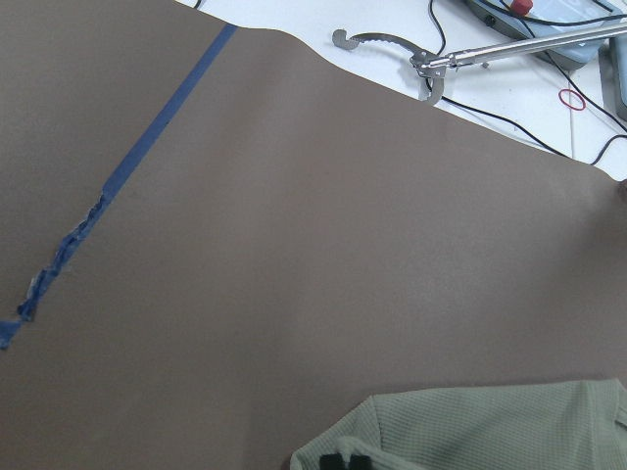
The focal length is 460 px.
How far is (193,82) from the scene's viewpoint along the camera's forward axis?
34.2cm

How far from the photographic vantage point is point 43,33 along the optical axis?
0.332 metres

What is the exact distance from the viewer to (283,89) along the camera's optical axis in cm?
36.1

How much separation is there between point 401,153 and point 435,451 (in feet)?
0.699

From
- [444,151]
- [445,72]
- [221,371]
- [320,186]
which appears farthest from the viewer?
[445,72]

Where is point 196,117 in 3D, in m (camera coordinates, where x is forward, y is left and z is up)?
(0.326, 0.084, 0.086)

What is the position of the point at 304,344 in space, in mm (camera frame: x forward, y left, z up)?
(259, 6, -61)

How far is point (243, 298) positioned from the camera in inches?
10.40

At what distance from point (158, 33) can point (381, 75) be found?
0.306 m

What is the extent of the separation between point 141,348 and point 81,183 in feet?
0.367

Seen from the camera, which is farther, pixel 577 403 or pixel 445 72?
pixel 445 72

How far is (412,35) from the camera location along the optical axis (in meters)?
0.641

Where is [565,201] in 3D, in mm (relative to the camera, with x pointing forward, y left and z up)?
(372, -206, 30)

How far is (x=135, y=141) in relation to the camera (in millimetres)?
302

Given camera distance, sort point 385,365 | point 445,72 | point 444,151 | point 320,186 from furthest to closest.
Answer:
1. point 445,72
2. point 444,151
3. point 320,186
4. point 385,365

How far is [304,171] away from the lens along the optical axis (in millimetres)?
323

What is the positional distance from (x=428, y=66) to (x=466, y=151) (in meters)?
0.241

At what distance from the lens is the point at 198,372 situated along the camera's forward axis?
0.237 meters

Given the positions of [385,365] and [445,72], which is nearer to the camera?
[385,365]

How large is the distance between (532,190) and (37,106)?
369mm

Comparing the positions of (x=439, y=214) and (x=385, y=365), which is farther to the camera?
(x=439, y=214)

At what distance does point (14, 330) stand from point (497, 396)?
265 mm

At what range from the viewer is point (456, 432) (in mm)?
251
